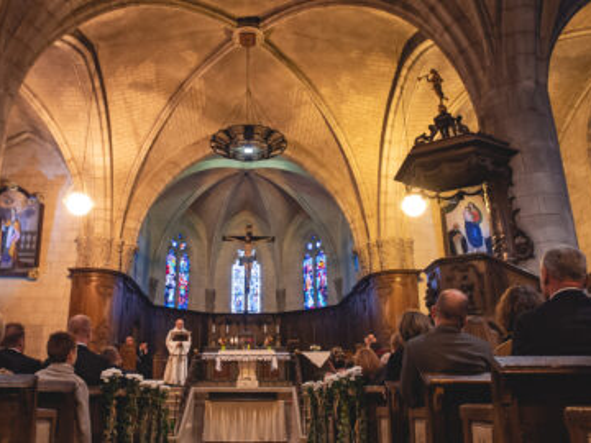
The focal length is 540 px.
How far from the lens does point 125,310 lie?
1590 cm

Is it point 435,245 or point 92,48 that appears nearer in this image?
point 92,48

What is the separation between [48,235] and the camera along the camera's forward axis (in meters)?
15.1

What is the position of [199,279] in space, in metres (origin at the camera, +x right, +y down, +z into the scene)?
(-4.11, 2.48, 22.81)

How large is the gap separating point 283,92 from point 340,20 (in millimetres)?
2967

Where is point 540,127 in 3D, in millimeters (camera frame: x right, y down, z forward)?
(3109, -1207, 7274)

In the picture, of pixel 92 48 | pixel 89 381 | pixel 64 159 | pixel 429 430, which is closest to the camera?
pixel 429 430

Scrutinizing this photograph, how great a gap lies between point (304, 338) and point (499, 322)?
727 inches

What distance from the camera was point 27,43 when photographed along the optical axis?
763cm

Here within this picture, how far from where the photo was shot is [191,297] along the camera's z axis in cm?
2251

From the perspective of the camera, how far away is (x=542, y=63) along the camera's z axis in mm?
7816

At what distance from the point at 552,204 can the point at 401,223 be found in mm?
8444

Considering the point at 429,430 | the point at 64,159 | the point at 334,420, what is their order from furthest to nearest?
the point at 64,159, the point at 334,420, the point at 429,430

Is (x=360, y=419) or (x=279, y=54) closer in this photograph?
(x=360, y=419)

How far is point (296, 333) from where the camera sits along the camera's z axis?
71.8ft

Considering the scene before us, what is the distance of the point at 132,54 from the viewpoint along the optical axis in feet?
41.9

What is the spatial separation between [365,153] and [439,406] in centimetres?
1265

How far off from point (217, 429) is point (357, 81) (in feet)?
30.3

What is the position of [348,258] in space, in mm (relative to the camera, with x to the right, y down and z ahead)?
(1916, 1360, 20274)

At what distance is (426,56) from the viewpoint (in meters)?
12.7

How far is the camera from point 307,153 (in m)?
16.5

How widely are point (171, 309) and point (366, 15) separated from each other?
43.4 feet
